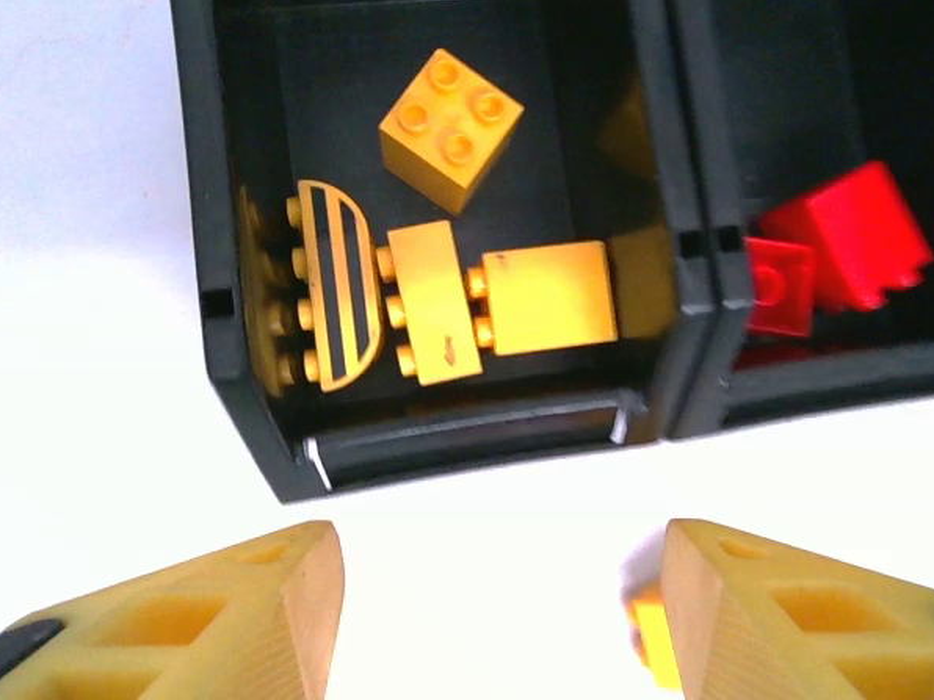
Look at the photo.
The left/right displacement of the red lego brick @ x=861, y=230 relative to the tool tip is 12 cm to the right.
To line up with the yellow lego @ x=444, y=135, the gripper must shift left.
The red lego brick @ x=861, y=230 lies ahead of the gripper tips, along the gripper axis, by 13 cm.
For a straight-on approach to the black bin @ x=300, y=41, shift the end effector 7 cm to the left and 7 cm up.
The black bin @ x=300, y=41 lies at roughly 22 cm from the camera.
The remaining forward travel before the fingers are even with the yellow lego @ x=444, y=135 is 12 cm.
